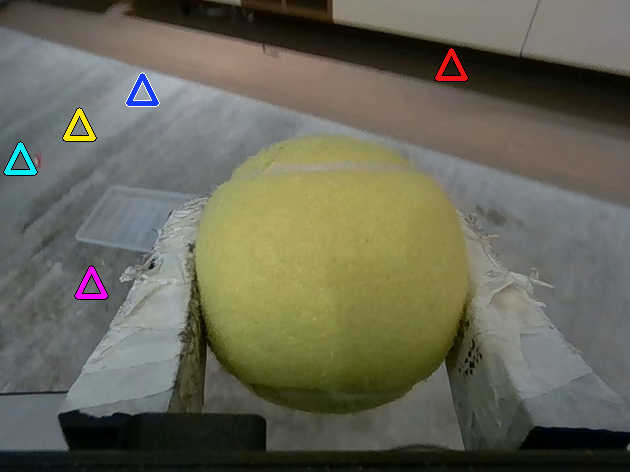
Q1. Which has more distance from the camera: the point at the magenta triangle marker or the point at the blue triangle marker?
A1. The point at the blue triangle marker

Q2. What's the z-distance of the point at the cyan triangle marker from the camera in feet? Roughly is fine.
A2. 4 feet

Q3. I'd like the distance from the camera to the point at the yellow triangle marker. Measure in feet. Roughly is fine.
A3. 4 feet

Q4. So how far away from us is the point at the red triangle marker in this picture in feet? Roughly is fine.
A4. 5 feet

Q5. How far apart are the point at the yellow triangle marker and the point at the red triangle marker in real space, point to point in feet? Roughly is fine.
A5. 4 feet

